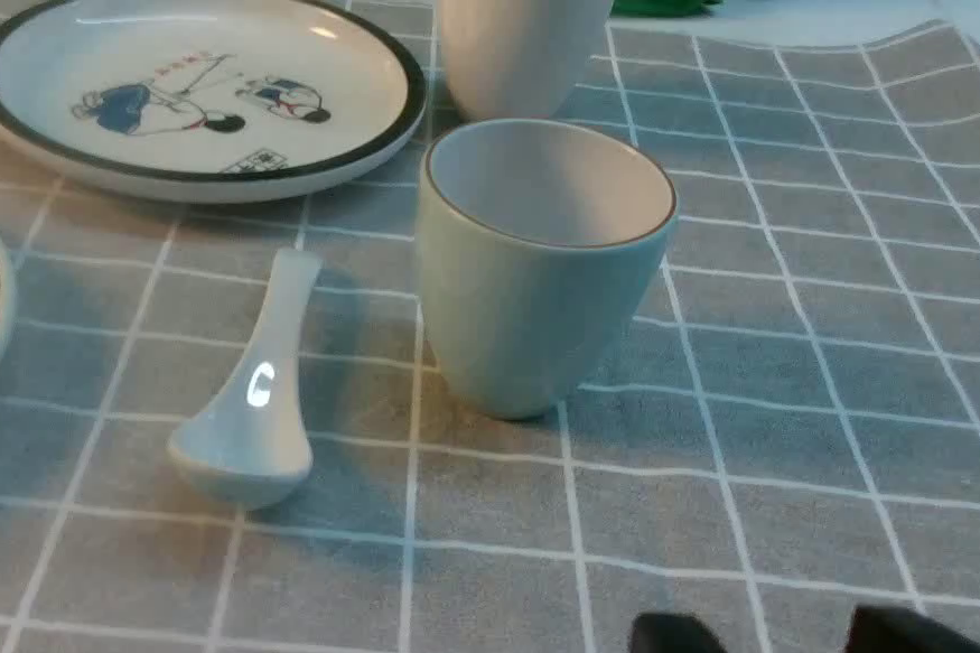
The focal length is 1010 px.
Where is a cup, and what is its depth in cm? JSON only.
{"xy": [543, 257], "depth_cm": 27.3}
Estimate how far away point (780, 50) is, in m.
0.580
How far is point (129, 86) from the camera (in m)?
0.459
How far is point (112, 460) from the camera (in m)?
0.303
